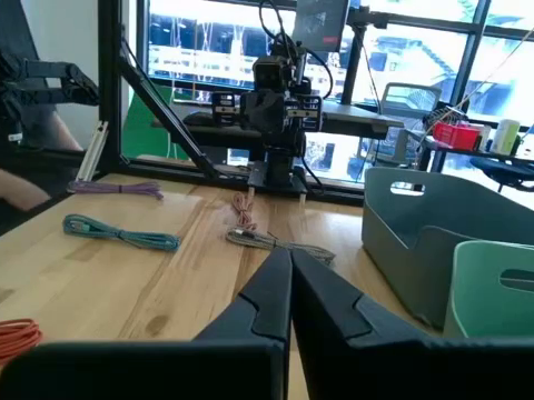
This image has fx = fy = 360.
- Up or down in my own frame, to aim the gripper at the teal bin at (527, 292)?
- down
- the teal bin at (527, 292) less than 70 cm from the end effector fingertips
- yep
